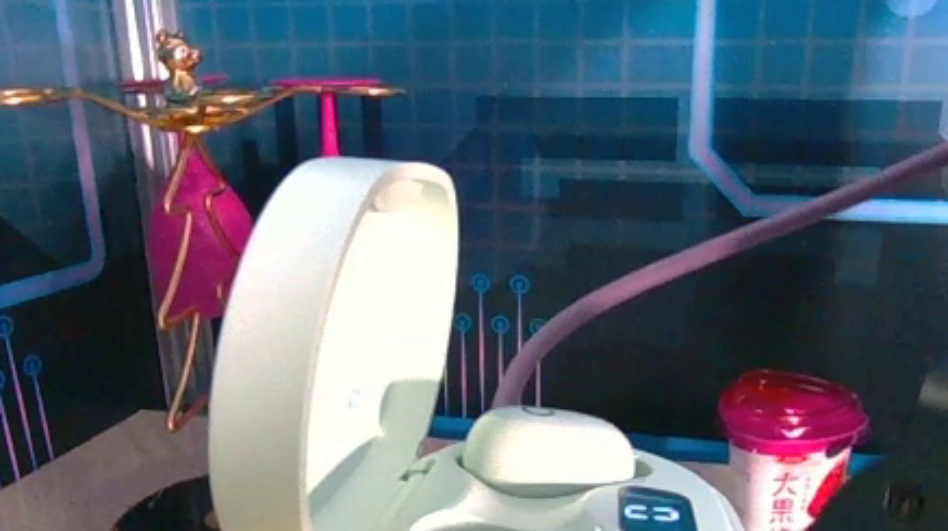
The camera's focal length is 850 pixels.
### For someone behind the camera facing the same way, is the pink-lidded cup on their right-hand side?
yes

### If someone named the wrong side of the earbud located at (x=534, y=454) for the pink-lidded cup from the camera's view, which side would the error say: right or left?
left

### With fake shallow focus locked on the nearest part of the scene, which of the pink-lidded cup or the earbud located at (x=534, y=454) would look softer?
the pink-lidded cup

